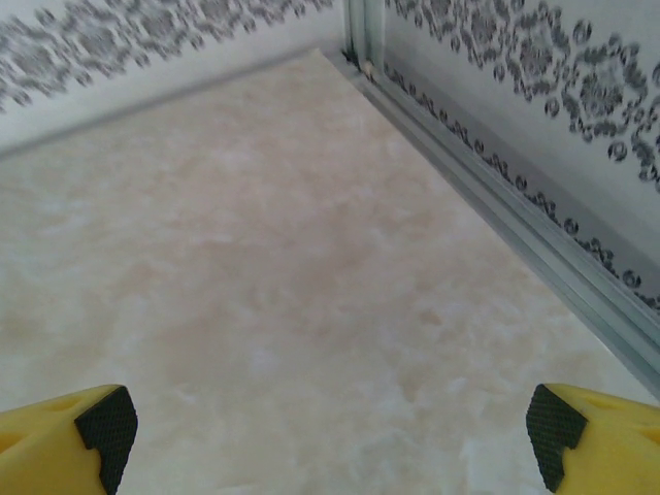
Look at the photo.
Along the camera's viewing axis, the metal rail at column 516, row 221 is 0.308m out.
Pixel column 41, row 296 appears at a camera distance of 0.297m.
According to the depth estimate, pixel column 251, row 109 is 0.413m from the camera.
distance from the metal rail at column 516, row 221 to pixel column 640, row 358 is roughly 0.120m
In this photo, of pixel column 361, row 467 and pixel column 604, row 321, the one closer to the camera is pixel column 361, row 467.
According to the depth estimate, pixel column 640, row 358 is 0.234m from the camera.
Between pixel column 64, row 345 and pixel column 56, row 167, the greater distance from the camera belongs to pixel column 56, row 167.
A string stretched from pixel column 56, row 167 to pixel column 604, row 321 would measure 0.473m.
